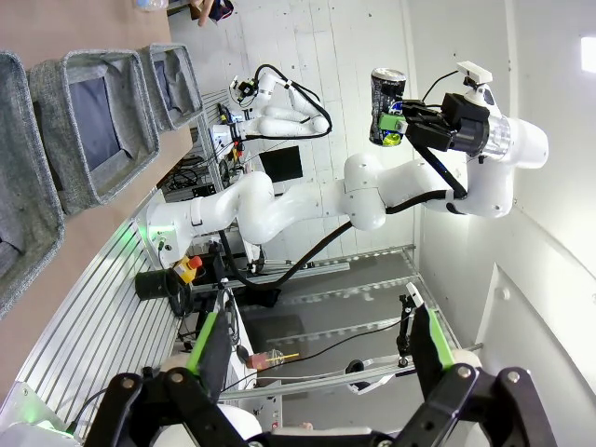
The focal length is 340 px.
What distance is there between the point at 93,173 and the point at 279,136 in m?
1.664

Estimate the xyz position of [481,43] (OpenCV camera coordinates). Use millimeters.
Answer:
(1362, -1410, 2039)

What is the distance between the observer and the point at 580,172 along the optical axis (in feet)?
4.490

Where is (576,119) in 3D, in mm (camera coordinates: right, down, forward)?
(1478, -589, 1316)

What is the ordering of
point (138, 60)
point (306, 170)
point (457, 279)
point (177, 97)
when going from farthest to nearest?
1. point (306, 170)
2. point (457, 279)
3. point (177, 97)
4. point (138, 60)

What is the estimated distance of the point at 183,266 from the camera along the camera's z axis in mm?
1084

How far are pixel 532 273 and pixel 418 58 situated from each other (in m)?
2.490

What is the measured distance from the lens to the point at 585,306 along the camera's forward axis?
1.375 m

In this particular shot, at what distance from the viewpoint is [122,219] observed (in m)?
0.592

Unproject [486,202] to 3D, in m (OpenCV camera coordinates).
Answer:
(0.360, -0.052, 0.594)

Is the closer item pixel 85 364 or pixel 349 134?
pixel 85 364

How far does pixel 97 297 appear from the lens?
25.89 inches

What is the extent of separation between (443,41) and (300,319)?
3.134 meters

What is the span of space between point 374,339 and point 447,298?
94.8 centimetres

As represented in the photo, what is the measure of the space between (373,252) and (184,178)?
9.081ft

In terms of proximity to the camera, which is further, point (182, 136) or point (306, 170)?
point (306, 170)

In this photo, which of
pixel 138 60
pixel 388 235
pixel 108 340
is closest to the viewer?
pixel 138 60

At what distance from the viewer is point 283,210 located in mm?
963

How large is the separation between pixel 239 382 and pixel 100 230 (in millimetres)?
940

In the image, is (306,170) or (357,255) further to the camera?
(357,255)

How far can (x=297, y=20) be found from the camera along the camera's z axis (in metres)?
3.097

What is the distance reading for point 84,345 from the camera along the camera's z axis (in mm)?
568

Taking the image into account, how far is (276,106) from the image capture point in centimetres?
228.2
